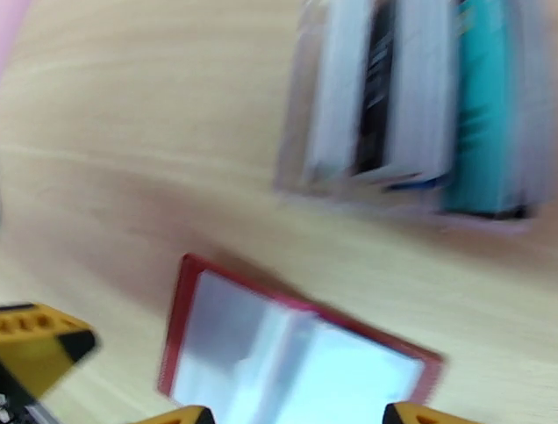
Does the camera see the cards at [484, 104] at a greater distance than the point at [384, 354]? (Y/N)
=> N
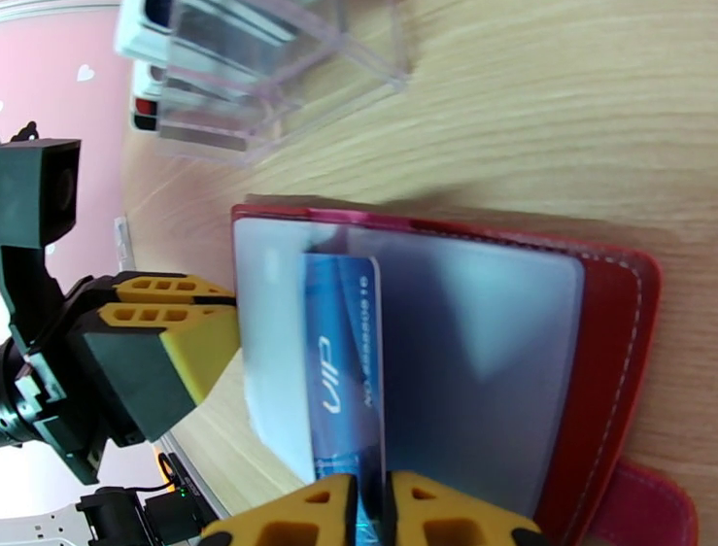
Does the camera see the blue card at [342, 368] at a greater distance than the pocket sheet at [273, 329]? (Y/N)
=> N
